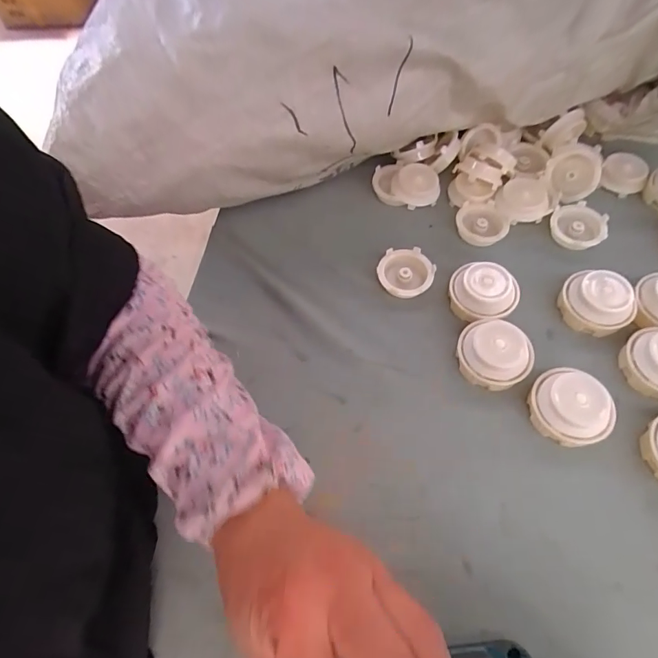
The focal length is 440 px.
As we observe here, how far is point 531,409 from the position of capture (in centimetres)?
36.8

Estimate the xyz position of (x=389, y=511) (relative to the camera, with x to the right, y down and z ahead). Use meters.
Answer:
(0.047, 0.142, 0.341)

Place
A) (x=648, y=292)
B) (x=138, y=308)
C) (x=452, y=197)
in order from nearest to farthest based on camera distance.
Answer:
(x=138, y=308) → (x=648, y=292) → (x=452, y=197)

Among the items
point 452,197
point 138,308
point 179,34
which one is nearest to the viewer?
point 138,308

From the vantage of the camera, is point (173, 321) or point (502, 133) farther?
point (502, 133)

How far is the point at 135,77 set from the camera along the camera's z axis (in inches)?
14.68

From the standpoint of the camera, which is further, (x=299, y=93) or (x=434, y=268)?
(x=434, y=268)

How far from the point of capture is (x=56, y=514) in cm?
24.5

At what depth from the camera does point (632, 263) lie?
19.30 inches

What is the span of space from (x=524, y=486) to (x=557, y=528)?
3.6 centimetres

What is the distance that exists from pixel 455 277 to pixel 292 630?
0.33 m

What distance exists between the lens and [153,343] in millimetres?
305

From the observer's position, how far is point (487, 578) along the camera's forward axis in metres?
0.32

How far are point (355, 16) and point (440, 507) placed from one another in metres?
0.42

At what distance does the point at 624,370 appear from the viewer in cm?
38.9

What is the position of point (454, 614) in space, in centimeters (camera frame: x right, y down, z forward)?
(8.8, 20.1, 30.8)

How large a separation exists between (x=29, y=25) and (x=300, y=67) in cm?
235.6

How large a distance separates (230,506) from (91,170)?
0.32 metres

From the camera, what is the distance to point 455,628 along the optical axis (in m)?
0.30

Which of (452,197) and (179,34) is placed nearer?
(179,34)

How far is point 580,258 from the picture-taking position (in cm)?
47.3

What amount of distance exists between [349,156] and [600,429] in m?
0.34

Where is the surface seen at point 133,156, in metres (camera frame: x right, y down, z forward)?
(-0.173, -0.153, 0.388)
